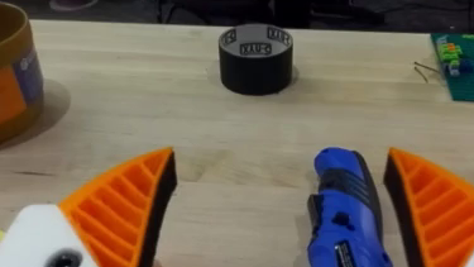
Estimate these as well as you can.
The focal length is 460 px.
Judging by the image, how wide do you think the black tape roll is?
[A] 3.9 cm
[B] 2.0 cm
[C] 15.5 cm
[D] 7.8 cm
D
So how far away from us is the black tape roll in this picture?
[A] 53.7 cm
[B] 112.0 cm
A
